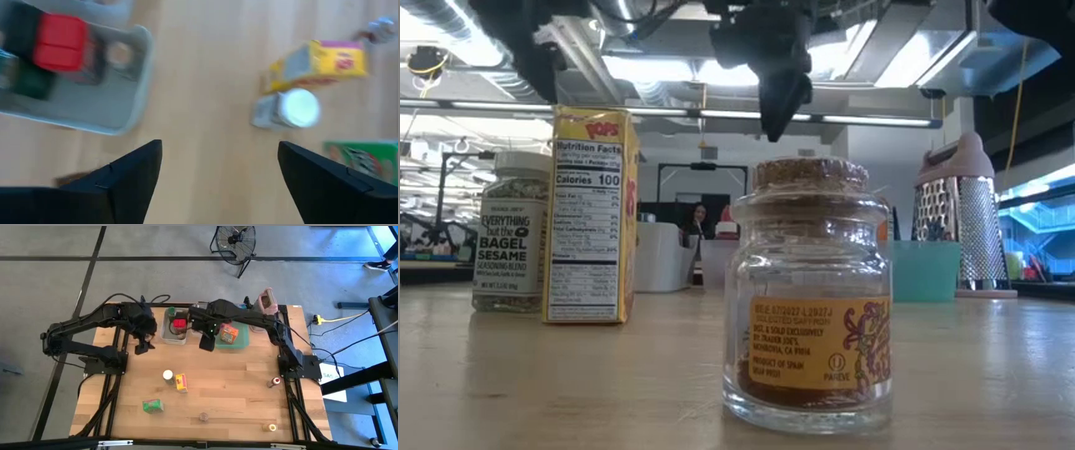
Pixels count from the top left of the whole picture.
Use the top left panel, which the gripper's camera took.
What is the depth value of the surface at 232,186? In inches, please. 12.6in
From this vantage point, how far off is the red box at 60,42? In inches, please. 9.0in
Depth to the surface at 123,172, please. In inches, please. 2.7in
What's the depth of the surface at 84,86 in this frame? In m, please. 0.306m
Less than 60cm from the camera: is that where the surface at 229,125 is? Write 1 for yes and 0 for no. 1
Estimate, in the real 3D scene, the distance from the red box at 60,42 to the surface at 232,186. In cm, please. 30.4cm
